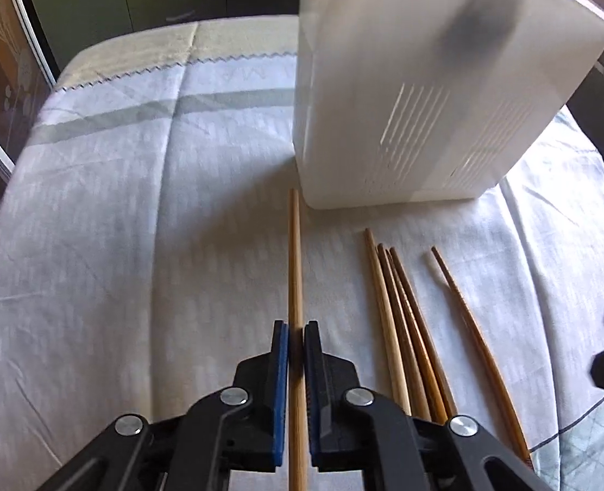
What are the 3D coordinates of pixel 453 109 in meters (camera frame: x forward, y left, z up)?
(0.127, -0.066, 0.059)

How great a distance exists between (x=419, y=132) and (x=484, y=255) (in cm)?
10.3

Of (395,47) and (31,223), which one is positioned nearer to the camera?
(395,47)

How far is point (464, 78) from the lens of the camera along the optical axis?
11.0cm

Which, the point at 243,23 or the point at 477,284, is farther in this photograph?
the point at 243,23

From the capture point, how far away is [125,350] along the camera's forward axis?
15.2 centimetres

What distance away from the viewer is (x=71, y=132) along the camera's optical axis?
0.214 m

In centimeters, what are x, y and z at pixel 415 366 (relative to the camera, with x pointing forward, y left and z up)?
(15.9, -5.9, -6.2)

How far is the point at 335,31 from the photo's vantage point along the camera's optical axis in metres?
0.092

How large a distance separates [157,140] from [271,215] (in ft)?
0.342

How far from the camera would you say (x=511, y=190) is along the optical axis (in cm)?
22.3

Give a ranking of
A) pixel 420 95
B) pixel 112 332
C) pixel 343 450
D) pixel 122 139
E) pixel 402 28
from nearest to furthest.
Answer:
pixel 343 450 < pixel 402 28 < pixel 420 95 < pixel 112 332 < pixel 122 139

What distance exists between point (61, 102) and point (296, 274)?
27.9 centimetres

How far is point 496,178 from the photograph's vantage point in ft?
0.621

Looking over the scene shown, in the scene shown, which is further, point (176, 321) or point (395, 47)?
point (176, 321)

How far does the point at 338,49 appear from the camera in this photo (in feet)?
0.322

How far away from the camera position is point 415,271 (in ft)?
0.610

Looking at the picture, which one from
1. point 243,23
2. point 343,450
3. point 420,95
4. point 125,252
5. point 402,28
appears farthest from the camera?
point 243,23

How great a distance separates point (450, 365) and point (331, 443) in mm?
124

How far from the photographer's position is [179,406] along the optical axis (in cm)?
14.3

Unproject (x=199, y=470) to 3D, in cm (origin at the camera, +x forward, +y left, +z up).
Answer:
(5.3, 2.0, -4.4)

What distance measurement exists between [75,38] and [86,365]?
161.9cm
